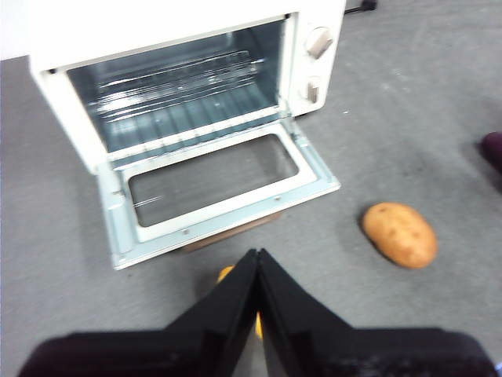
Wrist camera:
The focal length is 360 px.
The potato located at (x=396, y=228) has a depth from the camera of 42.2 cm.
The true width of the potato located at (x=396, y=228) is 6.4 cm.
The range from the camera to the oven located at (x=165, y=96) is 57.9 cm.
